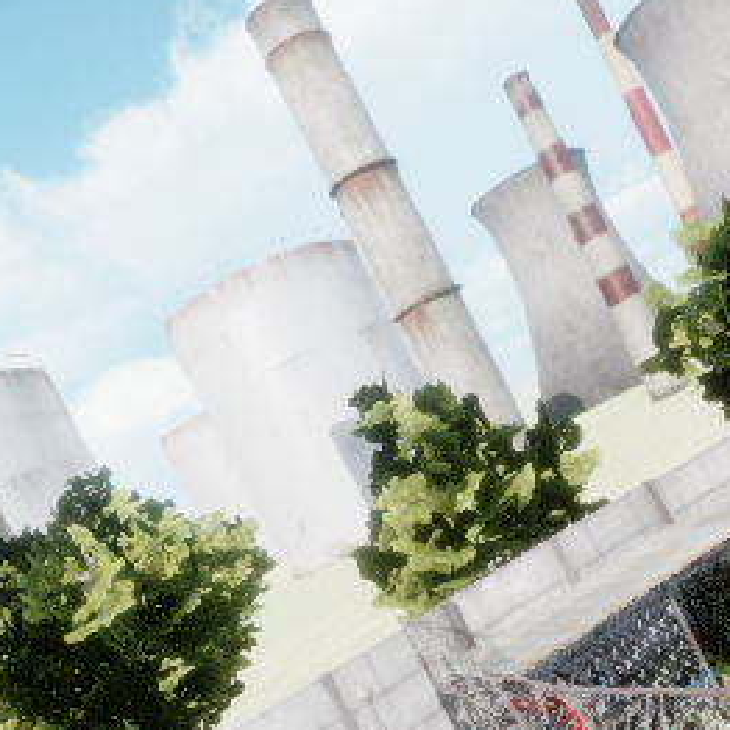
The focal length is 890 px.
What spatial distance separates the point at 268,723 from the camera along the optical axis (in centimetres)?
1731

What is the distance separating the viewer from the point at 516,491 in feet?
67.7

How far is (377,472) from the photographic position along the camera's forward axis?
21.5 meters

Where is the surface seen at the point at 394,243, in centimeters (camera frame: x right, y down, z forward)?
(266, -880, 6940)

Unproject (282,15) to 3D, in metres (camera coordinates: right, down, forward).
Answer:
(-5.43, -25.55, 71.67)

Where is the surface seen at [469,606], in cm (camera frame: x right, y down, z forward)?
(230, 528, 1876)

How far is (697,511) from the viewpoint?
18194 mm

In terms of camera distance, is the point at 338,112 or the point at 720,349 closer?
the point at 720,349

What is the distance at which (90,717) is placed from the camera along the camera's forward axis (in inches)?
732

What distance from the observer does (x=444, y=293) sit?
227 feet

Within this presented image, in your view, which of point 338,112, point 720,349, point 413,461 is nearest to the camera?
point 413,461

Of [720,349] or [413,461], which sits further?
[720,349]

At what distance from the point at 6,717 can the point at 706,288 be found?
23049mm

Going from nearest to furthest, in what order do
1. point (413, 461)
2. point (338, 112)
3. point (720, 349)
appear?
point (413, 461) → point (720, 349) → point (338, 112)

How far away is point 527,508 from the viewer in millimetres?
20874

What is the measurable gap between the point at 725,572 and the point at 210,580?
1134cm

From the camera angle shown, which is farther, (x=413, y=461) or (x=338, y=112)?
(x=338, y=112)

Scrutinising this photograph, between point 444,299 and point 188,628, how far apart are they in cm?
5019

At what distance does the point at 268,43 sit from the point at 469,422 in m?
57.3

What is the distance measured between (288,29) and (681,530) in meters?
62.4

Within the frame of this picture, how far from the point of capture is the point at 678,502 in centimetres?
2014

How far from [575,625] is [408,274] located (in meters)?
56.5

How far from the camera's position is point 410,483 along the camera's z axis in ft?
68.7
